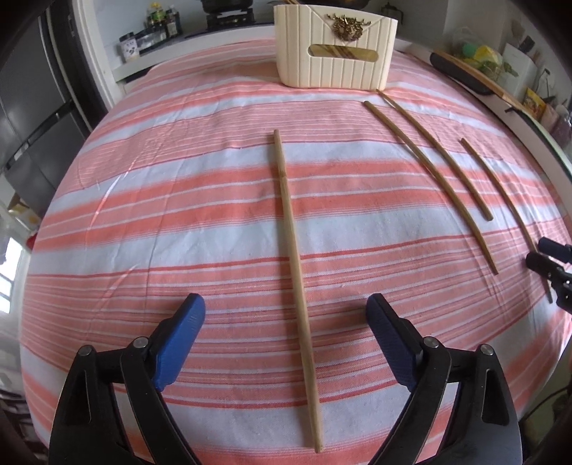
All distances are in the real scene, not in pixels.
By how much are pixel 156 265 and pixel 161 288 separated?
0.056 feet

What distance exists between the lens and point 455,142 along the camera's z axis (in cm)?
19.9

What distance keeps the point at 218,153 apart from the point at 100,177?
149mm

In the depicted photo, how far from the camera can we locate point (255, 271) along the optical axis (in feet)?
0.410

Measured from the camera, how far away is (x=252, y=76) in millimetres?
275

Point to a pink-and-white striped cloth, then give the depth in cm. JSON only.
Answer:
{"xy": [178, 222], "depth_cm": 14.4}

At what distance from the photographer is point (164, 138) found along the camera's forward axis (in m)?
0.201

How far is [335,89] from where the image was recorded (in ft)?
0.814

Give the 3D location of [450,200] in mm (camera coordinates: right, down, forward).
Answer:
(144, -32, 149)

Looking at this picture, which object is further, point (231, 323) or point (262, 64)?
point (262, 64)

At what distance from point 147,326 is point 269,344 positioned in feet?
0.243

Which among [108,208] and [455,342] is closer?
[455,342]

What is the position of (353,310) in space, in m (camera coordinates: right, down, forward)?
(0.038, 0.040, 0.112)

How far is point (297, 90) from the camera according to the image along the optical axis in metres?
0.244

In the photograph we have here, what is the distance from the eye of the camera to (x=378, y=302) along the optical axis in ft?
0.312

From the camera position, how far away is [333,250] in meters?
0.131

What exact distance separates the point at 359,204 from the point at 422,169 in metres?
0.085
